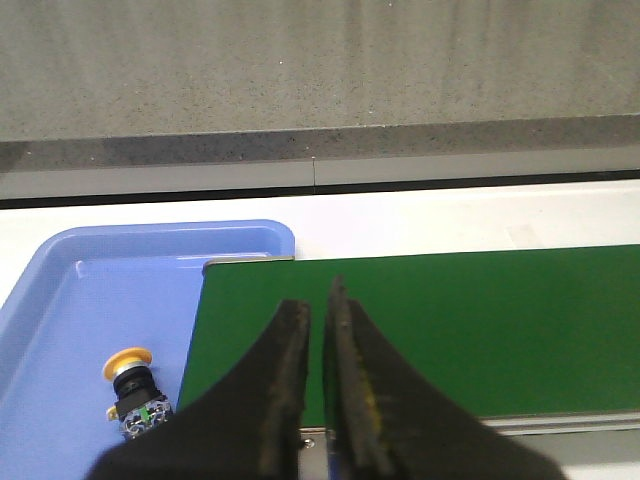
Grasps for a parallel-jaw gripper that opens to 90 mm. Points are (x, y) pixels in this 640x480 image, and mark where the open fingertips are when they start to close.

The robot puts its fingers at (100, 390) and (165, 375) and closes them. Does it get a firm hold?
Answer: Yes

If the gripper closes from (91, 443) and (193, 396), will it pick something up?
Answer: No

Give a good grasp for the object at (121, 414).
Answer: [[114, 450], [162, 356]]

